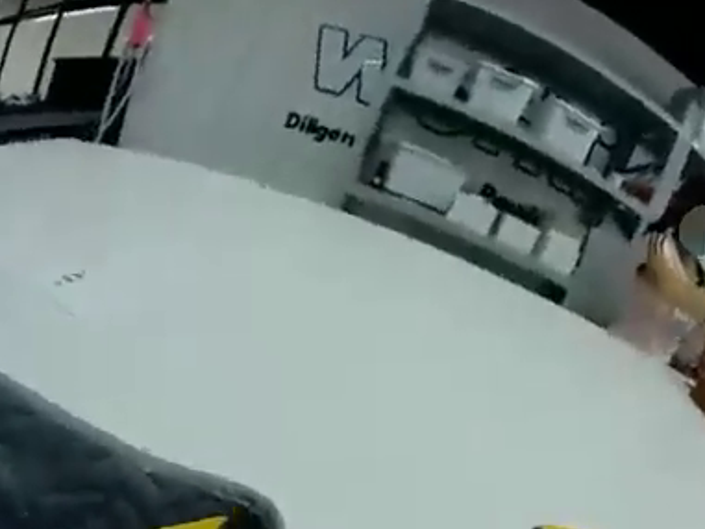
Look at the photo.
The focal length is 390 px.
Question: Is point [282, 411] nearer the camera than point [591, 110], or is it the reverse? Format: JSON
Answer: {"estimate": "point [282, 411]"}

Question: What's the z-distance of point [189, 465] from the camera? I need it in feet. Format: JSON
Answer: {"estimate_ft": 0.5}

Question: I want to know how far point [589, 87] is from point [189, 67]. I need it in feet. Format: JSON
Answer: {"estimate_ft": 8.1}

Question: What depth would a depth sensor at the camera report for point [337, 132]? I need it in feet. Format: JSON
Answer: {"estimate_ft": 7.9}

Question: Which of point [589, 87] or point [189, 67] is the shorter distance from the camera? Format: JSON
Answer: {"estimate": "point [589, 87]"}

